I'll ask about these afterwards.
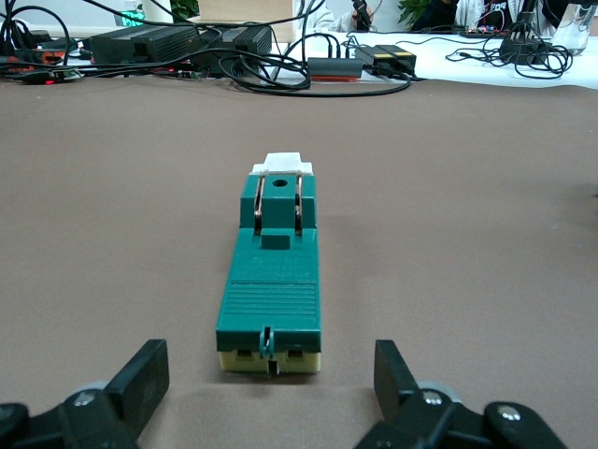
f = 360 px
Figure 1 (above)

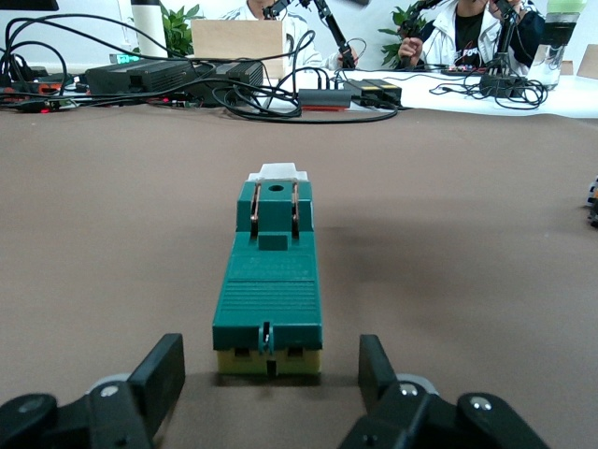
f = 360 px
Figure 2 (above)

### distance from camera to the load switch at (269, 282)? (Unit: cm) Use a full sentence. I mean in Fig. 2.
Looking through the camera, the load switch at (269, 282) is about 16.3 cm away.

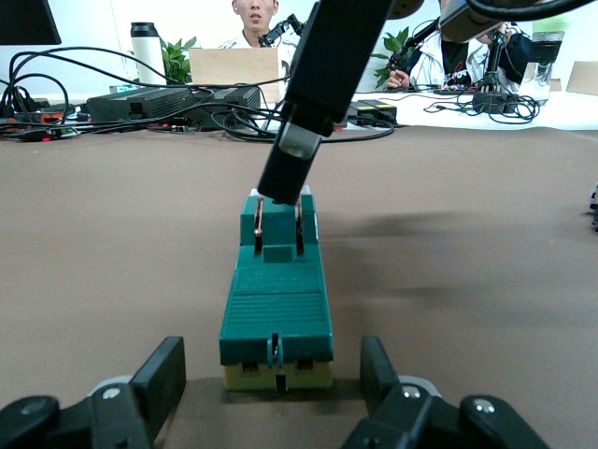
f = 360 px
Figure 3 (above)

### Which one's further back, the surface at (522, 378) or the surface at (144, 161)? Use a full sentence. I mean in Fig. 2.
Of the surface at (522, 378) and the surface at (144, 161), the camera is farther from the surface at (144, 161).

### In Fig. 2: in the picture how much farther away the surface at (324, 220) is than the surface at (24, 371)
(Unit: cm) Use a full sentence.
The difference in camera distance, the surface at (324, 220) minus the surface at (24, 371), is 12.2 cm.

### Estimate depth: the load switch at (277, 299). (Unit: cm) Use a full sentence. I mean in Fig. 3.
From the lens, the load switch at (277, 299) is about 15.6 cm away.

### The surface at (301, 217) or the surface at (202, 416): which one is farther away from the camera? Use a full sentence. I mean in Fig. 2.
Of the surface at (301, 217) and the surface at (202, 416), the one sitting further away is the surface at (301, 217).

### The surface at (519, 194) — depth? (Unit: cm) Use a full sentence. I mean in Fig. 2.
From where the picture was taken, the surface at (519, 194) is about 32.6 cm away.

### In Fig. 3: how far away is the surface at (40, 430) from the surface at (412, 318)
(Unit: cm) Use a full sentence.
As the crow flies, the surface at (412, 318) to the surface at (40, 430) is 15.7 cm.

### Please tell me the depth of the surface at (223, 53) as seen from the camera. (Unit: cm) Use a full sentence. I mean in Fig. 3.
In camera coordinates, the surface at (223, 53) has a depth of 106.0 cm.

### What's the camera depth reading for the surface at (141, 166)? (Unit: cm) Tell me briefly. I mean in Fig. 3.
The surface at (141, 166) is at a depth of 44.9 cm.

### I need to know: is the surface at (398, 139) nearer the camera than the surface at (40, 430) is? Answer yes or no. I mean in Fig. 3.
no

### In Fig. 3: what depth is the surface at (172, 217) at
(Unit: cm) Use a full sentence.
In camera coordinates, the surface at (172, 217) has a depth of 30.9 cm.

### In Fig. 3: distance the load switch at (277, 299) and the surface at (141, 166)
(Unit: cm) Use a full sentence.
distance from the load switch at (277, 299) to the surface at (141, 166) is roughly 36.5 cm

